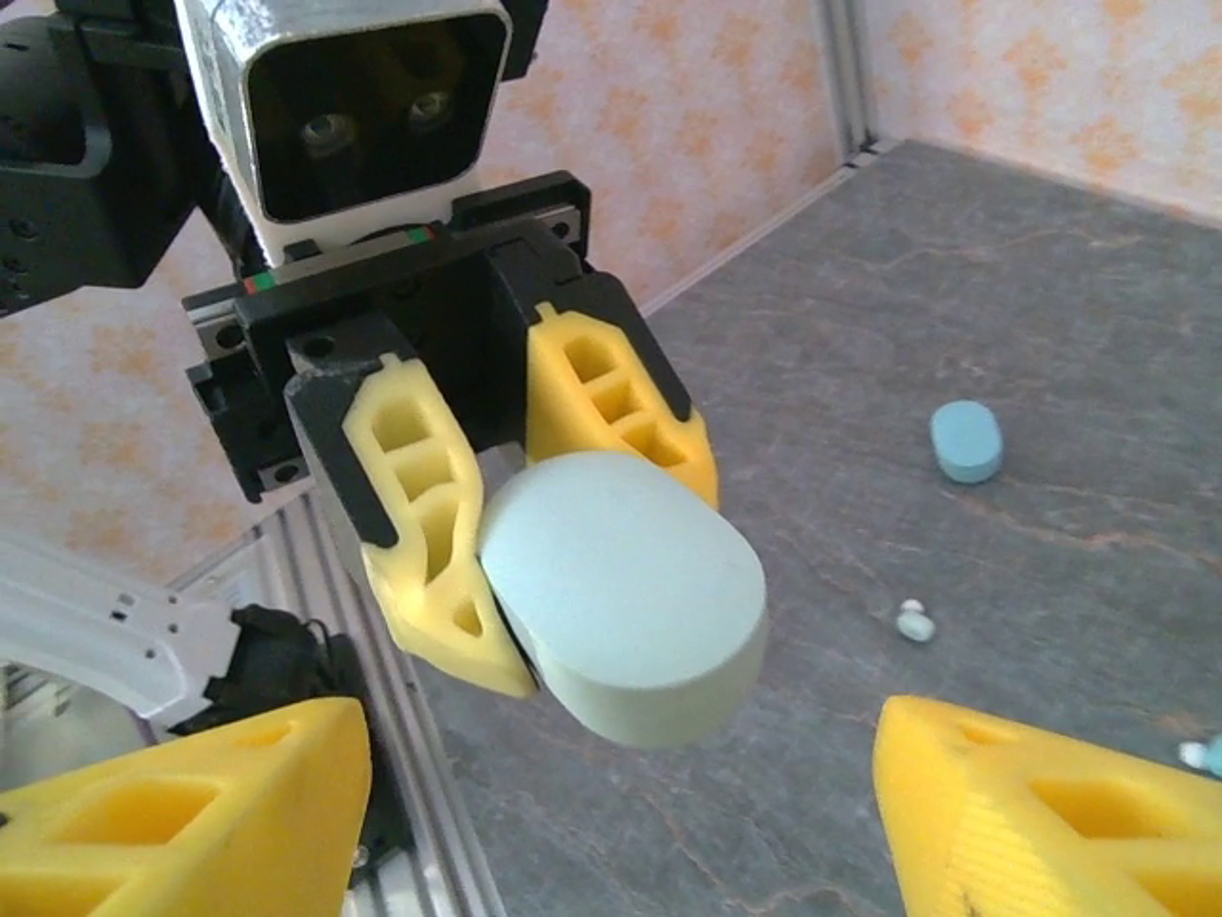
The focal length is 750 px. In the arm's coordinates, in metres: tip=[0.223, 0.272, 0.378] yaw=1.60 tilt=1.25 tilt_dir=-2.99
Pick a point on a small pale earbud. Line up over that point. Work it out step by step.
Small pale earbud: at (919, 619)
Spot straight below the gripper: below the image
Gap right in the image ≈ 0.064 m
Gap up in the image ≈ 0.202 m
Image right, in the arm's axes = (cos(yaw), sin(yaw)) = (cos(1.60), sin(1.60)) = (-0.029, 1.000)
Image up, in the arm's axes = (-sin(yaw), cos(yaw)) = (-1.000, -0.029)
Move = gap right · image right + gap up · image up = 0.064 · (-0.029, 1.000) + 0.202 · (-1.000, -0.029) = (-0.204, 0.058) m
New position = tip + move = (0.223, 0.272) + (-0.204, 0.058) = (0.019, 0.330) m
Length of the move = √((-0.204)² + 0.058²) = 0.212 m
Already lined up (within 0.02 m)? 0.212 ≥ 0.02, so no
